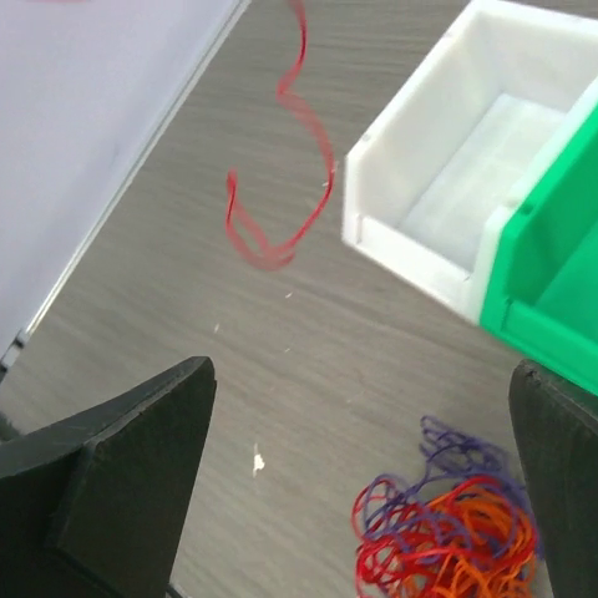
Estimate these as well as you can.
> Along the direction of approach, how far does the white bin seen at <450, 158> lie ahead of the tips? Use cm.
Around 26.4 cm.
> Which direction, left or right, aligns the end effector with the white bin seen at <450, 158>?
Right.
